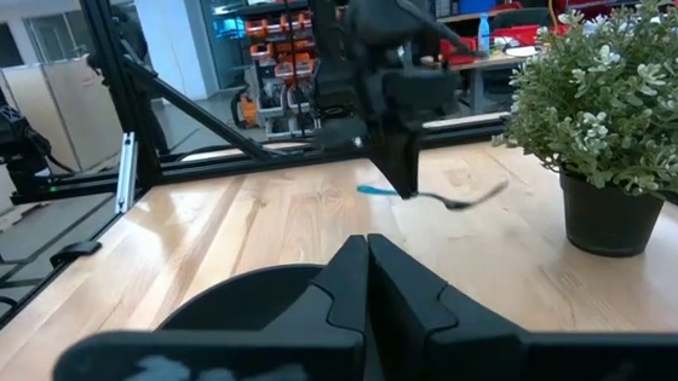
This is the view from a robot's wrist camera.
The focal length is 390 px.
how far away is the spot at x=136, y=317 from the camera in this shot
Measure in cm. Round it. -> Close to 37 centimetres.
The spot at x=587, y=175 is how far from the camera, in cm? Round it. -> Somewhere near 30 centimetres.
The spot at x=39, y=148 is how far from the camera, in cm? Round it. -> 71 centimetres from the camera.
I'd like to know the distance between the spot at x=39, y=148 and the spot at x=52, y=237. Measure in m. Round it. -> roughly 2.25 metres
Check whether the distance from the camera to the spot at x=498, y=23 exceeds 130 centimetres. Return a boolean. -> True
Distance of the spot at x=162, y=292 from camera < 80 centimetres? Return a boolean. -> True
